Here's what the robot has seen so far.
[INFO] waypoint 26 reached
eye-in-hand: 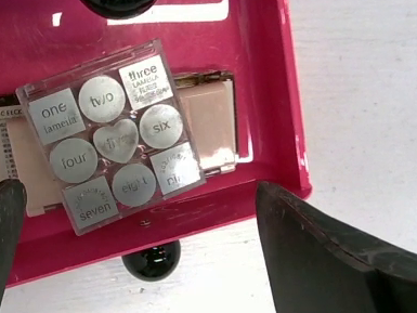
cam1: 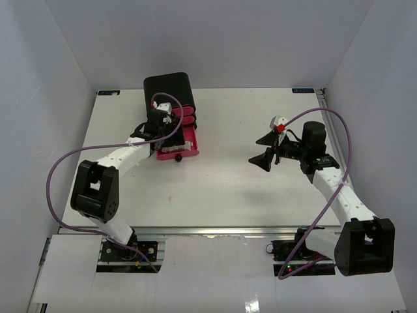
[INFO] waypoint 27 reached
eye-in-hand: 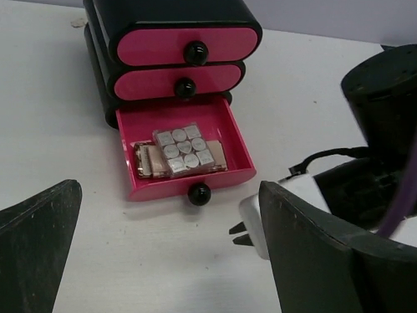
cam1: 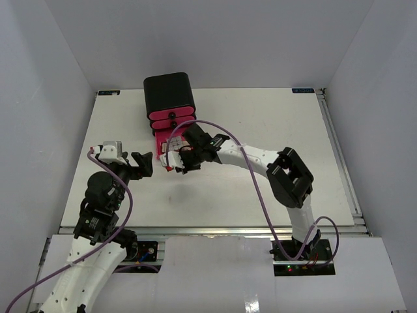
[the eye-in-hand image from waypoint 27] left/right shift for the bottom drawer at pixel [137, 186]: Left by 49 mm
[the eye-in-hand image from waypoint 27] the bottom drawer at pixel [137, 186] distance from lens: 423 mm
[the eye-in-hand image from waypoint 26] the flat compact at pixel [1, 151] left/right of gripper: Left
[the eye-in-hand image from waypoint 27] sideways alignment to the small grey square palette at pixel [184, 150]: Right by 11 mm
